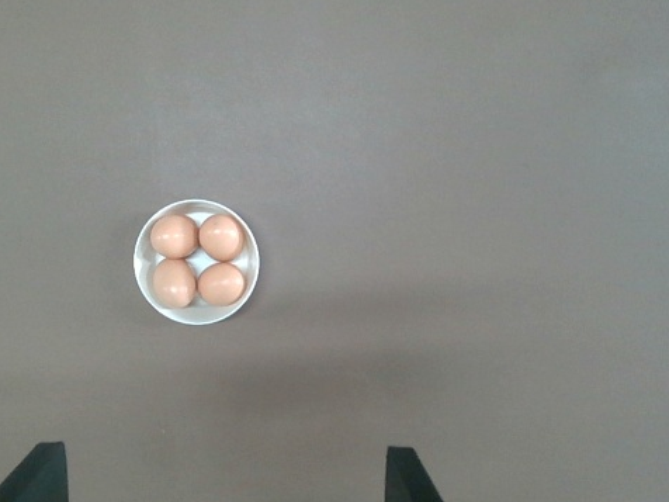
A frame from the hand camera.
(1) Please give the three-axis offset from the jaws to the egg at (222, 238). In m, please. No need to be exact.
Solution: left by 0.03; up by 0.04; forward by 0.35
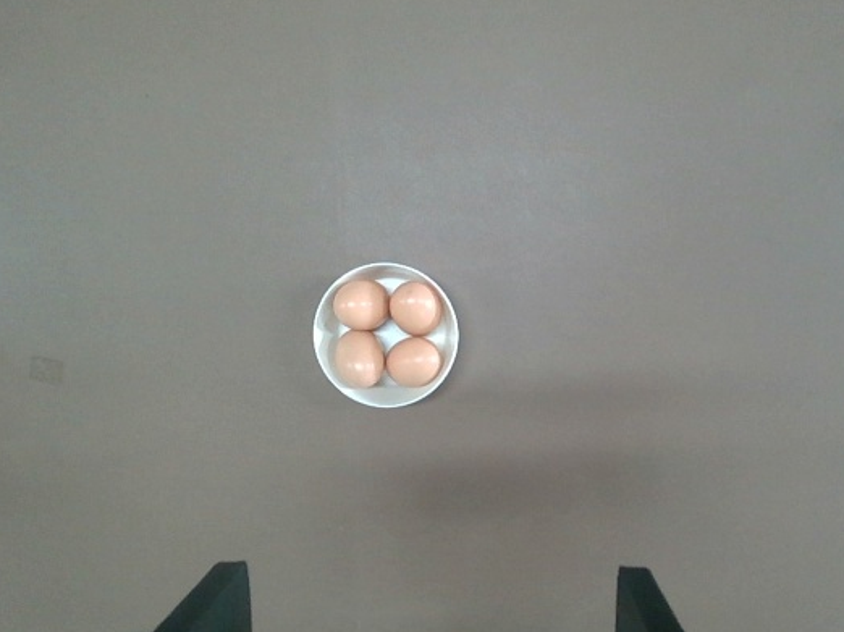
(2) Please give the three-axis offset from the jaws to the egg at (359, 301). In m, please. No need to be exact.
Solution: left by 0.08; up by 0.06; forward by 0.35
